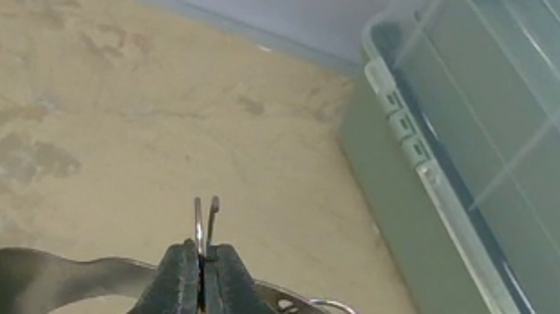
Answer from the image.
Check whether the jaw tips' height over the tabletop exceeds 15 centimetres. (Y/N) Y.
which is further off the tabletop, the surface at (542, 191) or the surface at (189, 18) The surface at (542, 191).
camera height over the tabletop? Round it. 46 centimetres.
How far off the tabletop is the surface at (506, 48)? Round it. 19 centimetres.
